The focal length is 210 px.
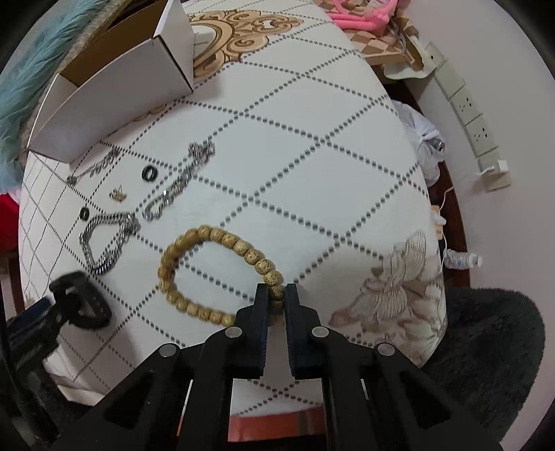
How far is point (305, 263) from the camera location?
0.13m

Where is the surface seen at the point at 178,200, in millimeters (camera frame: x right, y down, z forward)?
(-67, -25, 135)

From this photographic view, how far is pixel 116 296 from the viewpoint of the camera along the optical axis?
0.440 feet

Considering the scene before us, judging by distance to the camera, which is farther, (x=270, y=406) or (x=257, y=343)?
(x=270, y=406)

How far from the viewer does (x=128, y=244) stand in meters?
0.14

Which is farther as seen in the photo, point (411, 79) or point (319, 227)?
point (411, 79)

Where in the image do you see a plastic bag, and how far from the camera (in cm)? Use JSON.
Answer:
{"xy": [420, 138], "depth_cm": 38.8}

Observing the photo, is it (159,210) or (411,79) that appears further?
(411,79)

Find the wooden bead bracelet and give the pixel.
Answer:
[207, 271]

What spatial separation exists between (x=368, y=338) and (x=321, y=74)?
7.99 inches

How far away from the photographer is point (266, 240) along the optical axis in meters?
0.13

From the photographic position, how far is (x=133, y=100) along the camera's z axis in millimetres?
121

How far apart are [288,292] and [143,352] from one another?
132mm

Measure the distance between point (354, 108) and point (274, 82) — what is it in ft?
0.21

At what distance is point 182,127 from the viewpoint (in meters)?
0.14

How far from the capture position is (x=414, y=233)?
0.405ft

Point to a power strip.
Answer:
(465,103)

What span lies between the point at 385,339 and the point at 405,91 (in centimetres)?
77.2

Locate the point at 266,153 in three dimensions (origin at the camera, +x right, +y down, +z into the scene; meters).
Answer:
(-0.006, -0.054, 0.134)

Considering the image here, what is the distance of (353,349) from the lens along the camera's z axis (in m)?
0.06
